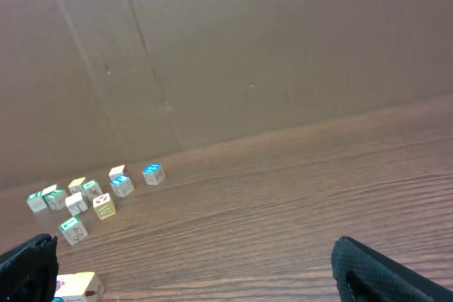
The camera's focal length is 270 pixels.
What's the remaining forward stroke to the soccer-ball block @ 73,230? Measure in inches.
approx. 10.6 in
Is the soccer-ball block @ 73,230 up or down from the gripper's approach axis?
down
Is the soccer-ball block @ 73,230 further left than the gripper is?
yes
